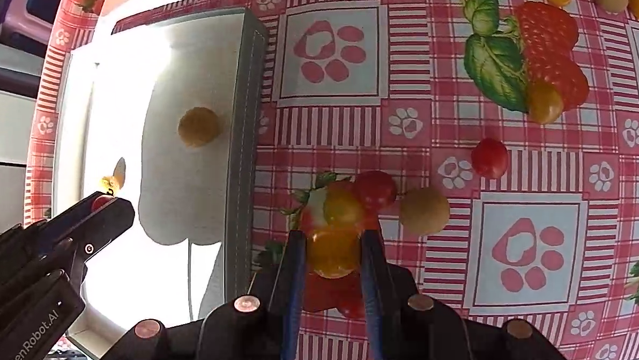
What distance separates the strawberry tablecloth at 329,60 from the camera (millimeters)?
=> 203
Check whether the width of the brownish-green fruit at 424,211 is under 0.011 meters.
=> no
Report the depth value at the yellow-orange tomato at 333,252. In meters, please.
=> 0.115
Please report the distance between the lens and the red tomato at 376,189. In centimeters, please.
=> 17.3
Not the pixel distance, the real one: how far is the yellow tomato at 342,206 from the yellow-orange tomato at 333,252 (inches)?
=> 2.5
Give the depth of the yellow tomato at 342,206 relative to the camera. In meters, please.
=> 0.178
